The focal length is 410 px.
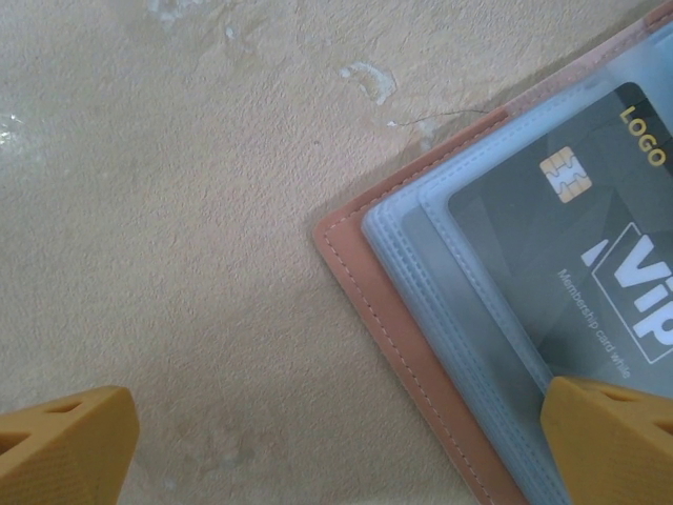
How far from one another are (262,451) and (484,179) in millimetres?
87

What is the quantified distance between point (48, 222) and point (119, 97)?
1.52 inches

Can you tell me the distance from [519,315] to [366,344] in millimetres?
38

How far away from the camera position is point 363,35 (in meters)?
0.110

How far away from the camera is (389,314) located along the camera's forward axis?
0.104 metres

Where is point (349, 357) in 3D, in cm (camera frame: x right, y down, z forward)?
(0.4, 2.8, 10.6)

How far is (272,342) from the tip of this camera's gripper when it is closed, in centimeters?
2.3

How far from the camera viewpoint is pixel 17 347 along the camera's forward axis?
107 millimetres

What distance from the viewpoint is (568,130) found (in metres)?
0.095

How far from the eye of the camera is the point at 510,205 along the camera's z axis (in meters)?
0.094

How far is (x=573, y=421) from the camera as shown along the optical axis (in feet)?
0.273

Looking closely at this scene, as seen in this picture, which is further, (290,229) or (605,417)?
(290,229)

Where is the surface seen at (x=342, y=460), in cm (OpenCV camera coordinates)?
(0.3, 5.4, 10.5)

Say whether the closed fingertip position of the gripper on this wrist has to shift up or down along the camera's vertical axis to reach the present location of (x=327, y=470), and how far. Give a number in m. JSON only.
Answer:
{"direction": "down", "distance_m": 0.023}

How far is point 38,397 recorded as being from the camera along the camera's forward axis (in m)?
0.107

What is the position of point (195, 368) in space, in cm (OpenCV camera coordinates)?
(-3.6, 3.1, 10.7)

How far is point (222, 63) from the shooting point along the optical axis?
0.362 feet

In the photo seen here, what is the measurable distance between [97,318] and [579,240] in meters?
0.121

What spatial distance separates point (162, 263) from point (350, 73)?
71 millimetres

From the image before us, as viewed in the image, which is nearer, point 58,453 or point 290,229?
point 58,453

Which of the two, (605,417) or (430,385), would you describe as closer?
(605,417)

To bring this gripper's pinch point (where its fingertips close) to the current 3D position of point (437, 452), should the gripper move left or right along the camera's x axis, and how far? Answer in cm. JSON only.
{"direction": "right", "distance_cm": 2.6}

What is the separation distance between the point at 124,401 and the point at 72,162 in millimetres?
65

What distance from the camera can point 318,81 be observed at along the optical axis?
0.361ft

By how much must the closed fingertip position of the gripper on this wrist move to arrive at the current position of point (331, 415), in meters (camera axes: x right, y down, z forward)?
(-0.001, 0.008, 0.012)
